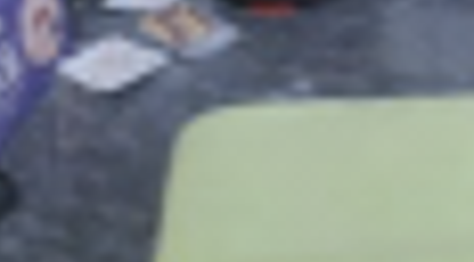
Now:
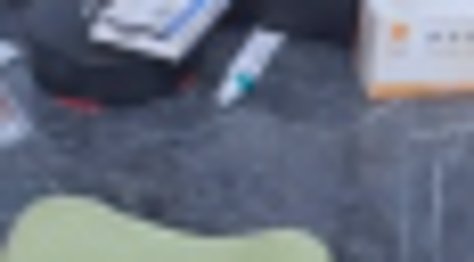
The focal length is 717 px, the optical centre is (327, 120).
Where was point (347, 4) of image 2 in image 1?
out of view
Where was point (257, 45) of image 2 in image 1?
out of view
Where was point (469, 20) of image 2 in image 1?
out of view
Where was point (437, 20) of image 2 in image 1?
out of view
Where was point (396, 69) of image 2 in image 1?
out of view
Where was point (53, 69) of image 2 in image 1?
out of view
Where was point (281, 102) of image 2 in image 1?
out of view
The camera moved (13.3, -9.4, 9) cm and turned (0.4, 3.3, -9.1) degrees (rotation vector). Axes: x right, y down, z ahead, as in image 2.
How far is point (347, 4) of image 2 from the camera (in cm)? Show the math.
Match in image 1: out of view, so can't triangulate
Depth ≈ 62.5 cm
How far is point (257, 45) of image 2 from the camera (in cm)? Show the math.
Match in image 1: out of view, so can't triangulate
Depth ≈ 64.5 cm
